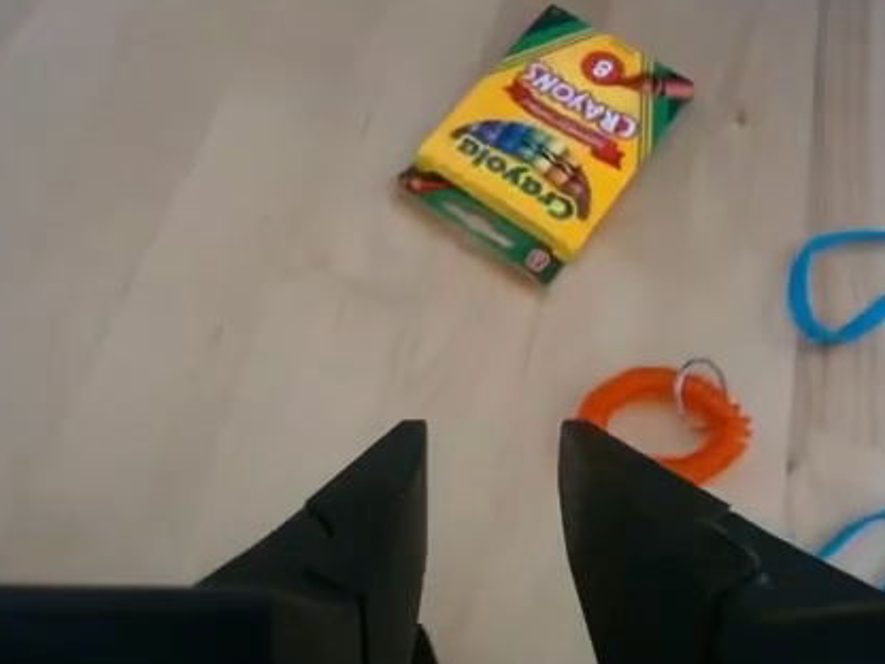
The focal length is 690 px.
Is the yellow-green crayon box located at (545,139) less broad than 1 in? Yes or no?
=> no
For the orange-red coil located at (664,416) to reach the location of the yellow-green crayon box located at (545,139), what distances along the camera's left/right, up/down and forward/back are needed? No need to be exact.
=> left by 1 in, up by 4 in and forward by 1 in
